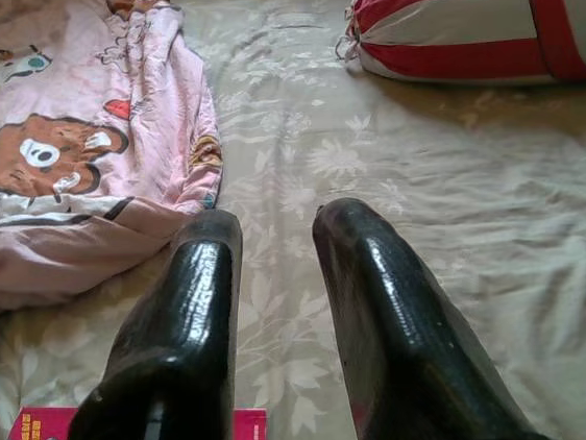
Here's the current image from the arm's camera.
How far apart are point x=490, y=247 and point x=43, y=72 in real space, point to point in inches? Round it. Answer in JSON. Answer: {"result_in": 29}
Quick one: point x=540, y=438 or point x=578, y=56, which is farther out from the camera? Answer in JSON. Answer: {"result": "point x=578, y=56"}
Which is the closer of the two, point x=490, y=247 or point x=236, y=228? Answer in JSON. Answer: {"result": "point x=236, y=228"}
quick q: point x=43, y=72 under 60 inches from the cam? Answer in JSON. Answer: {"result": true}
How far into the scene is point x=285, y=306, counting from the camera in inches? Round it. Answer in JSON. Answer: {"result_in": 16}
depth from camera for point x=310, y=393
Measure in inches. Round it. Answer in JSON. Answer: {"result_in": 13}
